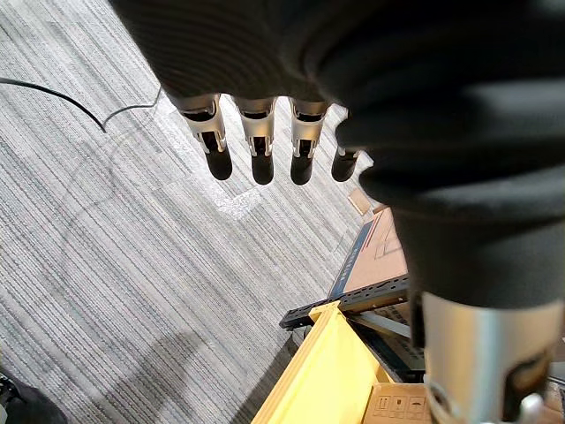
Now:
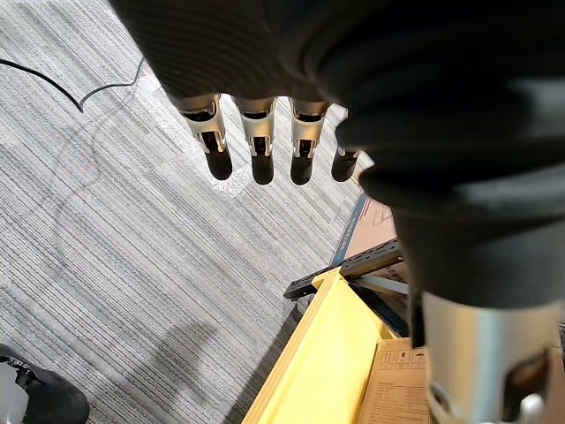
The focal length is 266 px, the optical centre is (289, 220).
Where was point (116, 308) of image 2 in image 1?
[108, 327]
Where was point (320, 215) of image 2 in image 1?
[322, 243]
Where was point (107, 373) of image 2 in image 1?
[91, 394]
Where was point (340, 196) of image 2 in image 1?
[343, 225]
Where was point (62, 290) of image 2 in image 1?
[56, 304]
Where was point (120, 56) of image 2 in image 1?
[141, 77]
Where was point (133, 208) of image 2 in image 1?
[137, 225]
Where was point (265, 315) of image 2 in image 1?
[258, 344]
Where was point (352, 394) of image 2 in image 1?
out of view
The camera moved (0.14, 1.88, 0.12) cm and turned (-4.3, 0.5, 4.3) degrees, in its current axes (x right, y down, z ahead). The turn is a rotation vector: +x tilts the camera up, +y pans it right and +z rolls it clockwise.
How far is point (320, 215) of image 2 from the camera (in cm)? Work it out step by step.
Match in image 1: (322, 243)
Lens distortion: small
Without the rotation = (322, 243) rotated by (4.3, -0.5, -4.3) degrees = (320, 221)
Parallax in y = 221 − 215 = 6 px, too small to triangulate
Depth by eye ≈ 93.4 cm
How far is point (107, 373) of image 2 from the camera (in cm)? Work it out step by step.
Match in image 1: (91, 394)
Lens distortion: small
Without the rotation = (91, 394) rotated by (4.3, -0.5, -4.3) degrees = (109, 381)
Parallax in y = 381 − 373 = 8 px, too small to triangulate
Depth by eye ≈ 47.3 cm
